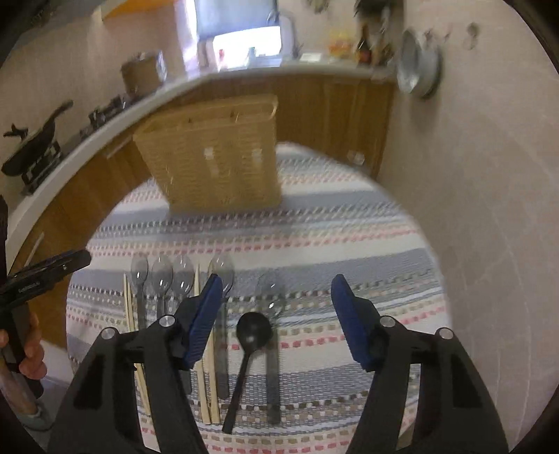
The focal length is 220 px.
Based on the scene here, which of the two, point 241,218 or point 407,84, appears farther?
point 407,84

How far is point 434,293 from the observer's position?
0.718 ft

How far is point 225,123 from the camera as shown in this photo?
209 mm

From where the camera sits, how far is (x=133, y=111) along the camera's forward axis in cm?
58.3

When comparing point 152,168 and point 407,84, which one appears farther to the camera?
point 407,84

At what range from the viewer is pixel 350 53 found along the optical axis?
898mm

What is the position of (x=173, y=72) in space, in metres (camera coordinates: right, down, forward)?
(-0.844, -1.232, 1.221)

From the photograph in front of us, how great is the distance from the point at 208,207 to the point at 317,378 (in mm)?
274

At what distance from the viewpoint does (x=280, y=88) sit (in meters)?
1.009

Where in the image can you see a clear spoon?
(269,286)

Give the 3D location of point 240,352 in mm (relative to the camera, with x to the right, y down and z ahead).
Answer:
(-41, 133, 200)

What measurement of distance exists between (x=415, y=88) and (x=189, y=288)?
79.8 centimetres

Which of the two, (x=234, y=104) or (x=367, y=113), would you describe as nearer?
(x=234, y=104)

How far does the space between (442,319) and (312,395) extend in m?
0.183

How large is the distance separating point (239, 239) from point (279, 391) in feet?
0.657

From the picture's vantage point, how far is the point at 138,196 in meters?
0.370

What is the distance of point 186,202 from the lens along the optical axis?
1.018 feet

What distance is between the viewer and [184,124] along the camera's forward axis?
0.900ft
